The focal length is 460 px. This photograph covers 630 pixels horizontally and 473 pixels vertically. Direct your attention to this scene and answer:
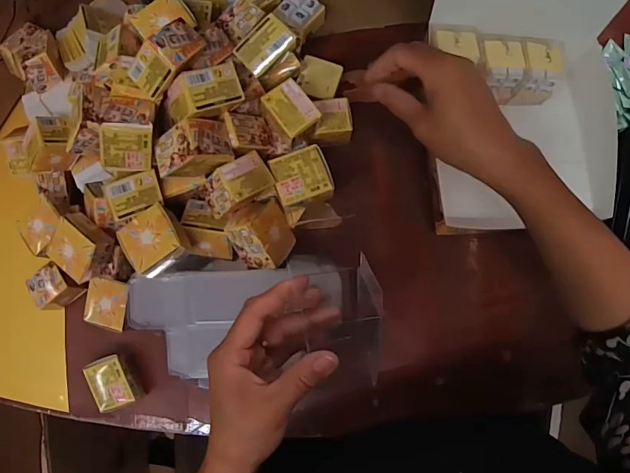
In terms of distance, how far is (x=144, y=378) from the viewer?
1.449 ft

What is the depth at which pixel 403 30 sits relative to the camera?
0.53 meters

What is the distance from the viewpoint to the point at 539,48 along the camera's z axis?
0.41m

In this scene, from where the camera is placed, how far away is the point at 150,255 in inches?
14.80

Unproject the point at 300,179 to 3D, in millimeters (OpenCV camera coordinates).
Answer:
(-13, -51, 405)

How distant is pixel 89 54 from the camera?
16.36 inches

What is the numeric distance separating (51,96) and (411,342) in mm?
460

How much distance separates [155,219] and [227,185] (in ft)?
0.23

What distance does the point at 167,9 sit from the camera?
369mm

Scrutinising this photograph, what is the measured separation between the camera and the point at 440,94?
12.48 inches

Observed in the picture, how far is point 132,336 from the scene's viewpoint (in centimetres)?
45.3

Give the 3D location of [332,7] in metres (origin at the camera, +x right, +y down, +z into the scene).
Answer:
(0.020, -0.272, 0.496)

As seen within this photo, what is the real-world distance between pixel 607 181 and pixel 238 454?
0.45 metres

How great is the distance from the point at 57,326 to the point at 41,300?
0.06 m

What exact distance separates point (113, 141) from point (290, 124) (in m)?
0.15

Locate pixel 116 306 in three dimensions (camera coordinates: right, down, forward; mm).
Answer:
(-195, 73, 420)

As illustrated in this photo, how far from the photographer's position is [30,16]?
414mm
